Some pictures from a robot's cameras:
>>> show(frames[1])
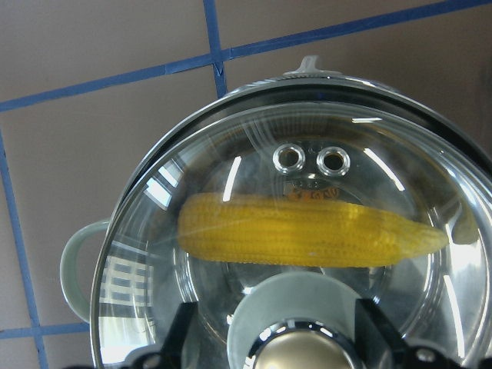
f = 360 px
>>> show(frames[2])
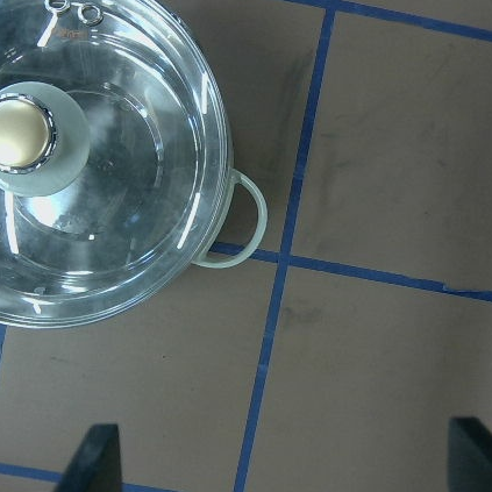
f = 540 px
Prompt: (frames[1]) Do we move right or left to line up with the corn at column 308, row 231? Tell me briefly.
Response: Right.

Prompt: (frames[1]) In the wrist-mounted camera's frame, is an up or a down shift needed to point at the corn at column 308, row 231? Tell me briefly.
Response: Up, in the image.

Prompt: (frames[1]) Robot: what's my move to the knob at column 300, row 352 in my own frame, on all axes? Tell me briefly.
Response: The knob at column 300, row 352 is 0.8 centimeters right, 0.3 centimeters down and 2.4 centimeters back.

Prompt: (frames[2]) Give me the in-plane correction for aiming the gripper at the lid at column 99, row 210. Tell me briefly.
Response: 12.8 centimeters left and 5.0 centimeters up, then it's aligned.

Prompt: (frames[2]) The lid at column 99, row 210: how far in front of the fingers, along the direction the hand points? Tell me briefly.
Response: 28.6 centimeters or so.

